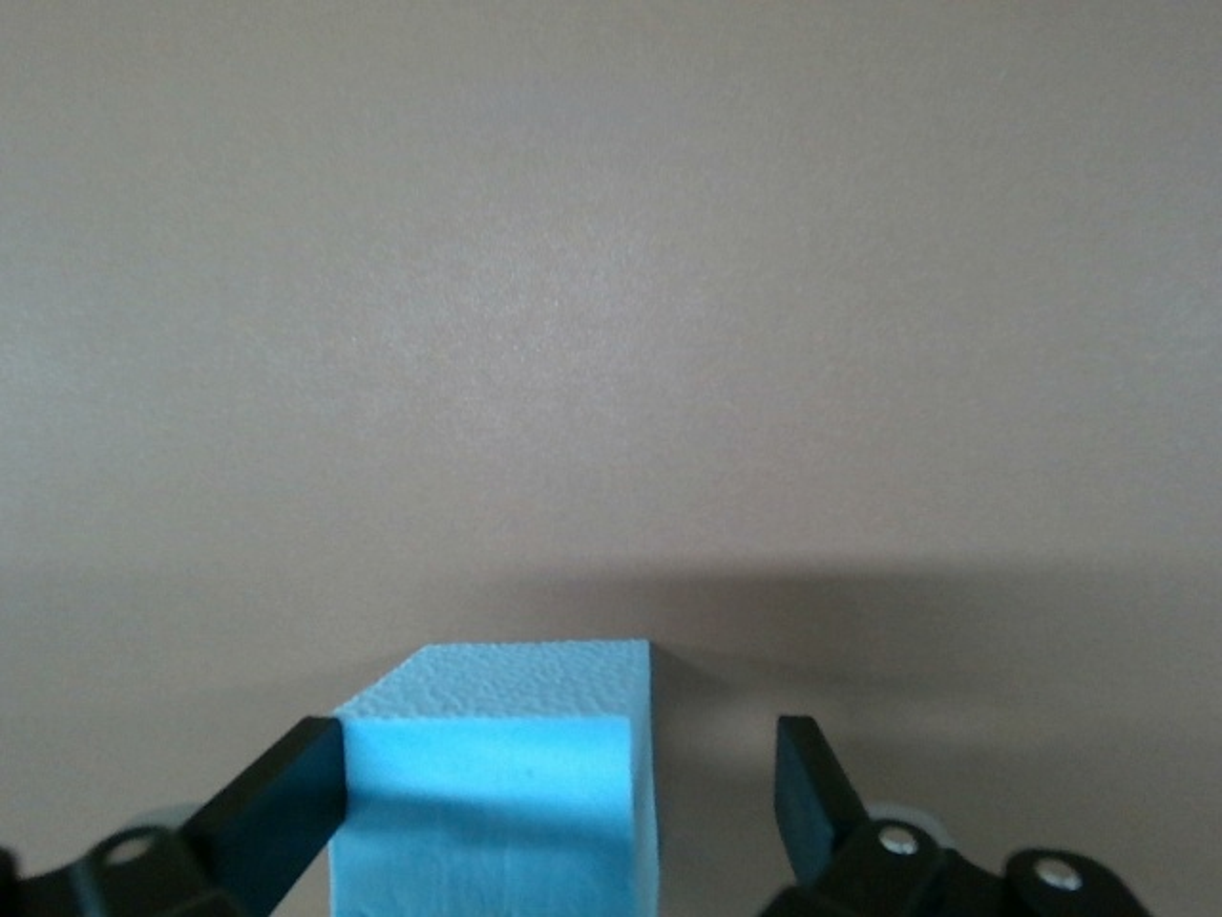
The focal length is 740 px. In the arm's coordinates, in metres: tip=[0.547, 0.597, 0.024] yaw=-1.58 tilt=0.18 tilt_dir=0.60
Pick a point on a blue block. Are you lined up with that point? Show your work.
Blue block: pixel (499, 759)
Going straight down, the gripper lands at: (567, 730)
Gap right in the image ≈ -0.007 m
Gap up in the image ≈ 0.004 m
Image right, in the arm's axes = (cos(yaw), sin(yaw)) = (cos(-1.58), sin(-1.58)) = (-0.009, -1.000)
Image up, in the arm's axes = (-sin(yaw), cos(yaw)) = (1.000, -0.009)
Move = gap right × image right + gap up × image up = -0.007 × (-0.009, -1.000) + 0.004 × (1.000, -0.009) = (0.004, 0.007) m
New position = tip + move = (0.547, 0.597) + (0.004, 0.007) = (0.551, 0.604) m
Length of the move = √(0.004² + 0.007²) = 0.008 m
Lined up (within 0.02 m)? 0.008 < 0.02, so yes
